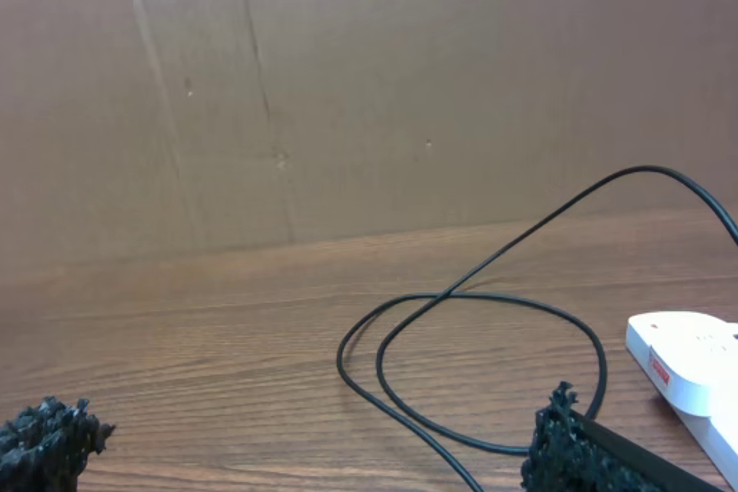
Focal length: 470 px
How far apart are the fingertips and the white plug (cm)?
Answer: My estimate: 26.9 centimeters.
